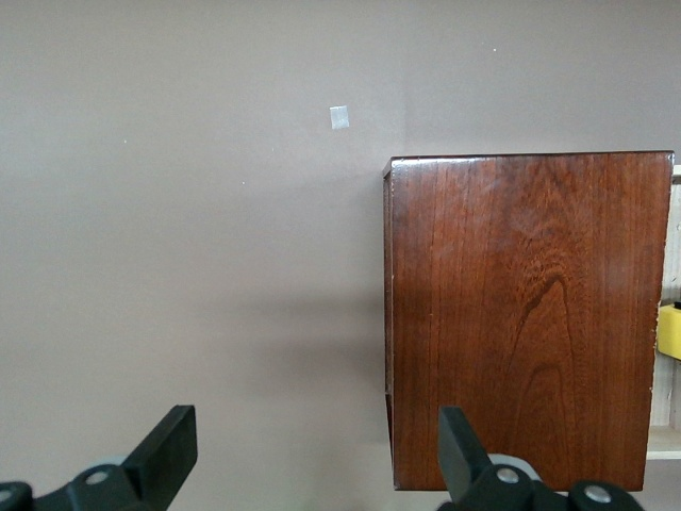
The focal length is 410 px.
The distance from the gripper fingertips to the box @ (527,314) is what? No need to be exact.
about 30cm
